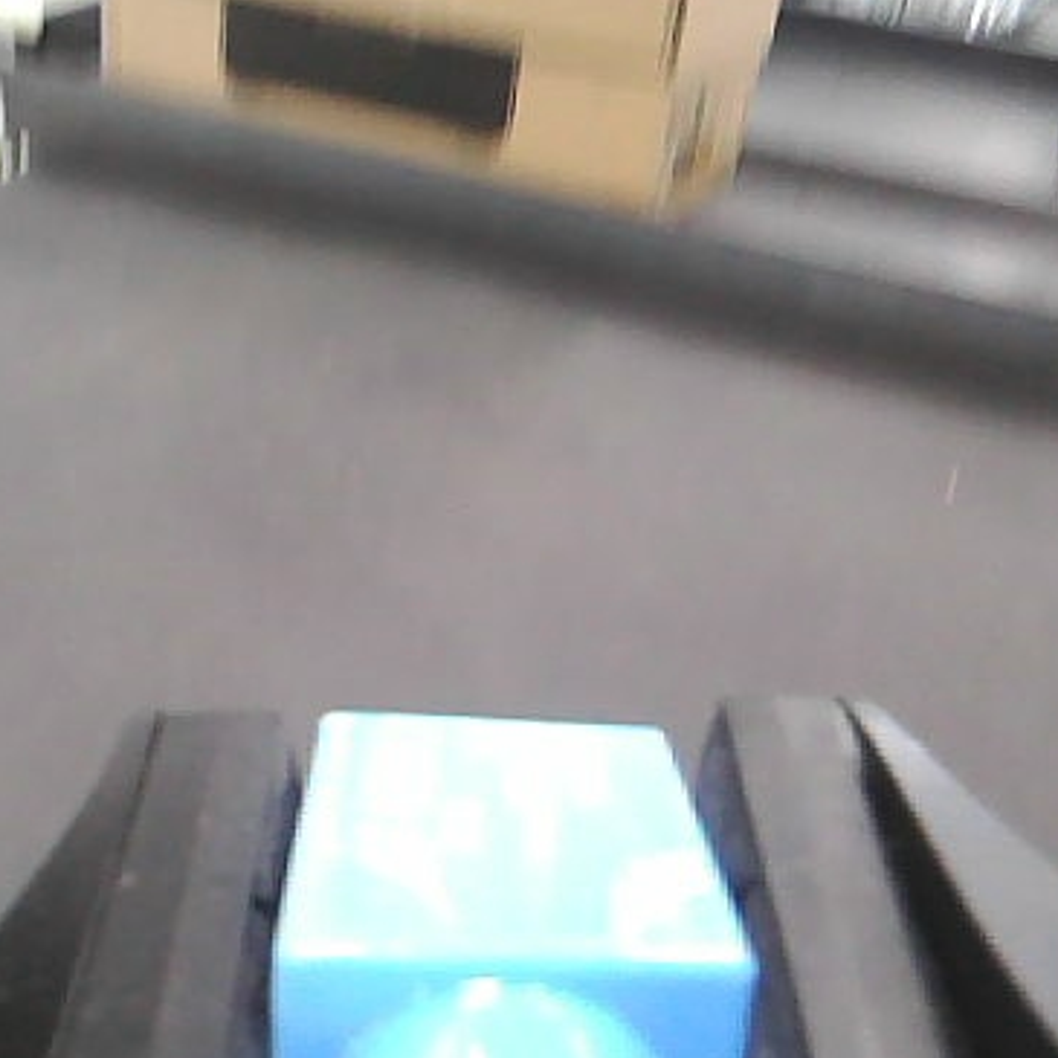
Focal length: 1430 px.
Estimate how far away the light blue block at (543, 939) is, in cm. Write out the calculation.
True span ≈ 2.8 cm
Opposite edges: (273, 939), (749, 939)
Apparent span = 749 - 273 = 476 px
Distance from the camera = focal length · true span / apparent span = 1430 · 2.8 / 476 = 8.4 cm
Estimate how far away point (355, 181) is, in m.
1.116
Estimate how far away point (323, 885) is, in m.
0.089
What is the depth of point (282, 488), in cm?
83.1
